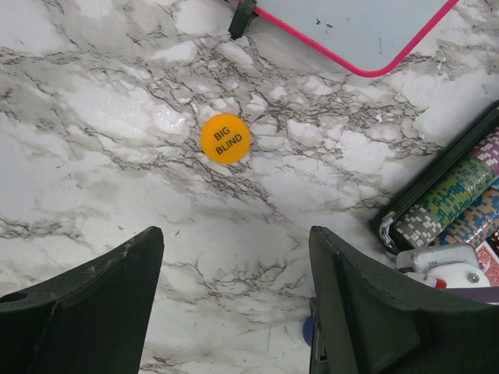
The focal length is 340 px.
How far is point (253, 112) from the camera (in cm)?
33.5
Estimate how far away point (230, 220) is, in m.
0.348
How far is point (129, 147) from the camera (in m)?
0.322
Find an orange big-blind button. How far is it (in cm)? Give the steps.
Position in the image: (224, 134)
Opposite edges: (214, 161), (236, 116)
Size in pixels = sqrt((236 - 214)**2 + (161 - 116)**2) = 50 px
Actual size ~ 4.9 cm
Distance = focal length * actual size / size in pixels = 340 * 4.9 / 50 = 33.3 cm
